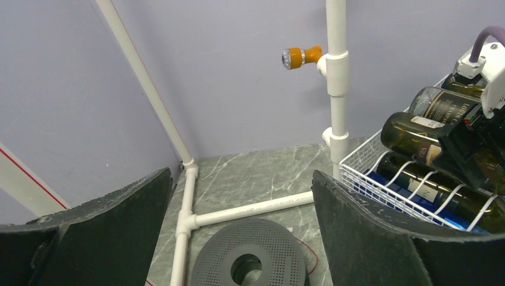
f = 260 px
> Would the wine bottle at pixel (411,132) get closer to the centre if the camera's view shifted right?
A. no
B. yes
B. yes
> Suppose you tipped the photo onto its side so its top edge faced right. Which of the wine bottle at pixel (411,132) or the olive-green bottle at pixel (465,205) would sit nearer the right edge?
A. the wine bottle
B. the olive-green bottle
A. the wine bottle
